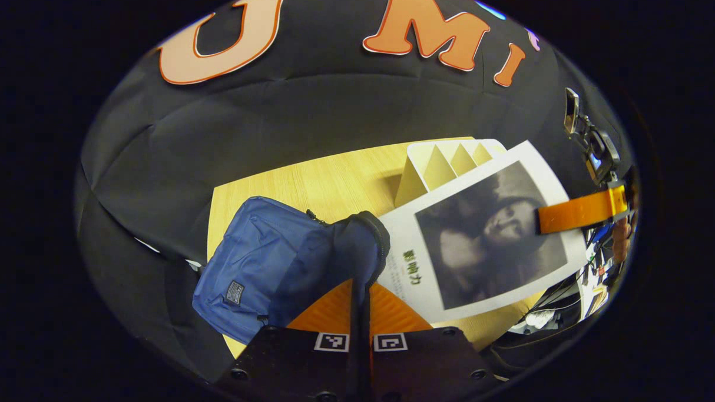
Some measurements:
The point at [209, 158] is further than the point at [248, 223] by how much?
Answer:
7.3 cm
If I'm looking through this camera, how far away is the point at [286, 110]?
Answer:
38.5 cm
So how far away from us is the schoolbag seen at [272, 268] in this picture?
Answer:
30.1 cm
